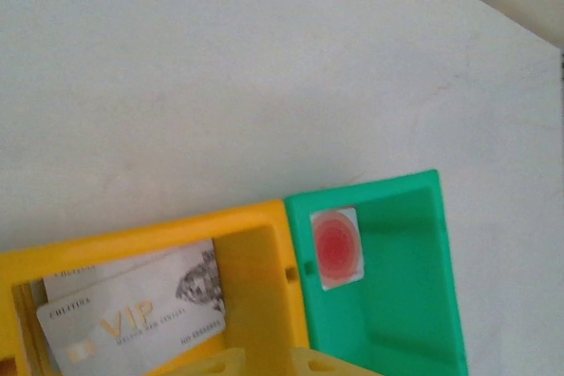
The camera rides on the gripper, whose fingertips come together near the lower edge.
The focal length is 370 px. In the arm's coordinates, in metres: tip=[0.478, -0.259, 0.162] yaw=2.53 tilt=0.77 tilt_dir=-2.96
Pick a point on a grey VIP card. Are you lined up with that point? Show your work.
Grey VIP card: pixel (132, 328)
Going straight down, the gripper lands at: (136, 310)
Error right in the picture: about -0.002 m
Error up in the picture: about -0.009 m
Picture right, in the arm's axes = (cos(yaw), sin(yaw)) = (cos(2.53), sin(2.53)) = (-0.819, 0.574)
Picture up, in the arm's axes = (-sin(yaw), cos(yaw)) = (-0.574, -0.819)
Move = error right * picture right + error up * picture up = -0.002 * (-0.819, 0.574) + (-0.009) * (-0.574, -0.819) = (0.007, 0.006) m
Target = tip + move = (0.478, -0.259) + (0.007, 0.006) = (0.485, -0.253) m
Length of the move = sqrt(0.007^2 + 0.006^2) = 0.009 m
Lined up (within 0.02 m)? 0.009 < 0.02, so yes
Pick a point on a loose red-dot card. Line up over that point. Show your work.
Loose red-dot card: pixel (336, 247)
Going straight down, the gripper lands at: (136, 310)
Error right in the picture: about 0.141 m
Error up in the picture: about 0.032 m
Picture right, in the arm's axes = (cos(yaw), sin(yaw)) = (cos(2.53), sin(2.53)) = (-0.819, 0.574)
Picture up, in the arm's axes = (-sin(yaw), cos(yaw)) = (-0.574, -0.819)
Move = error right * picture right + error up * picture up = 0.141 * (-0.819, 0.574) + 0.032 * (-0.574, -0.819) = (-0.134, 0.055) m
Target = tip + move = (0.478, -0.259) + (-0.134, 0.055) = (0.344, -0.204) m
Length of the move = sqrt((-0.134)^2 + 0.055^2) = 0.145 m
Lined up before moving (within 0.02 m)? 0.145 >= 0.02, so no
